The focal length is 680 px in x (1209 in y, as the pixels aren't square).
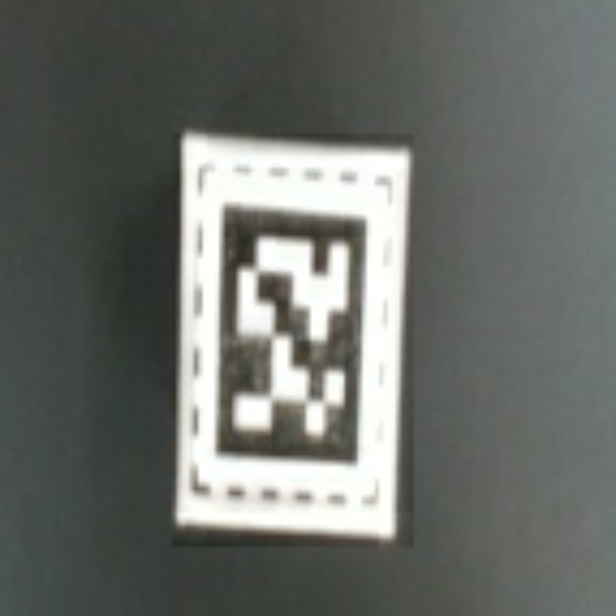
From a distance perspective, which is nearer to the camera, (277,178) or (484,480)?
(277,178)

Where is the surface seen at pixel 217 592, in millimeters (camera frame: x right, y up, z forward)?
(-17, -30, 126)

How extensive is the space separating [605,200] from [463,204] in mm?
26

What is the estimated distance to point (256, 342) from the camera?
94mm

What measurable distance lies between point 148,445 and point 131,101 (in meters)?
0.035

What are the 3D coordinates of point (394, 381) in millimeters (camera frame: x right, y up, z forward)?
(12, -6, 96)

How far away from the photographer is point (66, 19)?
11.7cm

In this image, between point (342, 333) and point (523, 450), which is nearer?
point (342, 333)

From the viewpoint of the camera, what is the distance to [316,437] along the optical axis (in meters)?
0.095

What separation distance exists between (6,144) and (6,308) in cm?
1.6

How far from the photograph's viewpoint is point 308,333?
0.094 metres

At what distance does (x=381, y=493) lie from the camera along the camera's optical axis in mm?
96

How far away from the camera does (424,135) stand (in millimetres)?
126

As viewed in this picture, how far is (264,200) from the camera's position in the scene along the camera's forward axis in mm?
93

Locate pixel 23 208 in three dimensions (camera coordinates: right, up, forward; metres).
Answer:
(-0.050, 0.010, 0.118)

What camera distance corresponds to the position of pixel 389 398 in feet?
0.315

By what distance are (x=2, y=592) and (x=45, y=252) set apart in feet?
0.120

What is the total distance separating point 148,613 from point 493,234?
0.075 m

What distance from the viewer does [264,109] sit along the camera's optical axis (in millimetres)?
122

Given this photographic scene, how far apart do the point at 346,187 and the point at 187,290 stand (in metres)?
0.023

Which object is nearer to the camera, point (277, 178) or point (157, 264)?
point (277, 178)
